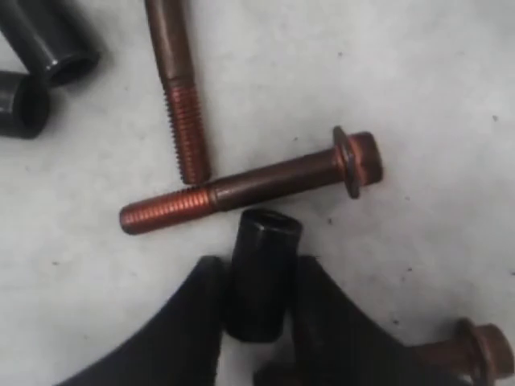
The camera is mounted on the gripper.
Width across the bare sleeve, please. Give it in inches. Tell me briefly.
0.7 inches, roughly.
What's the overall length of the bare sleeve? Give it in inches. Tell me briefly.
Estimated 1.4 inches.
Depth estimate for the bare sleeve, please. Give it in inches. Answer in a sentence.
It's about 4.0 inches away.
